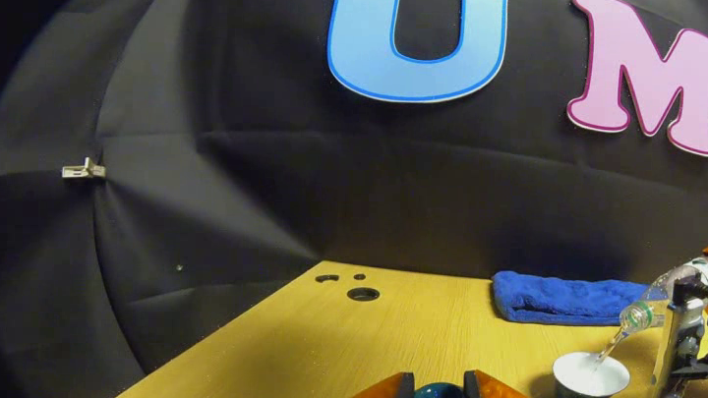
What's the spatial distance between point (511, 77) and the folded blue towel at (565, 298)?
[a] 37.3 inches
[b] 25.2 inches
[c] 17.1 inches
[c]

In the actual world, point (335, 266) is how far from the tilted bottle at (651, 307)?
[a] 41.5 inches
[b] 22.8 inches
[b]

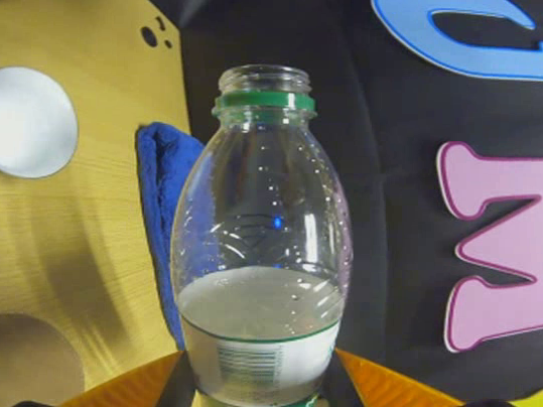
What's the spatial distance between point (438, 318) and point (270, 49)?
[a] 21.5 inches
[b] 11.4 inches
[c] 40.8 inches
[a]

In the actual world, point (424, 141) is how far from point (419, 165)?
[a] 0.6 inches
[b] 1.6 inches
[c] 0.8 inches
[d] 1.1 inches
[b]

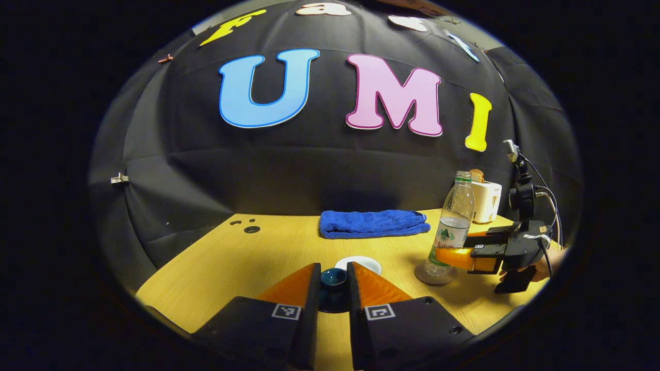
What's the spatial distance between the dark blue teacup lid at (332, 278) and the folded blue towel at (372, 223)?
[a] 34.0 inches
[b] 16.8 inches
[b]

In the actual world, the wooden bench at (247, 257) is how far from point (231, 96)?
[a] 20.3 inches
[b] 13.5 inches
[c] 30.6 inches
[a]

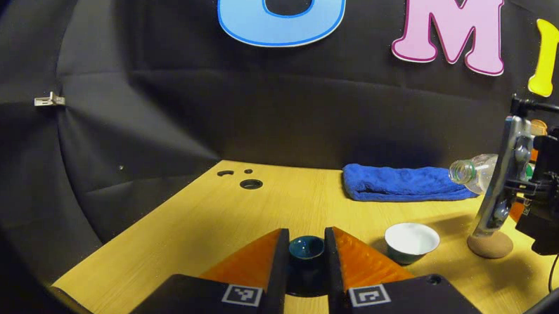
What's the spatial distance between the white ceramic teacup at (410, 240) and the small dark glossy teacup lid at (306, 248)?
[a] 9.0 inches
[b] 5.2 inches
[a]

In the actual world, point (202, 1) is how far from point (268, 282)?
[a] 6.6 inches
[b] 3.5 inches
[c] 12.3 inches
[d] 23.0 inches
[d]

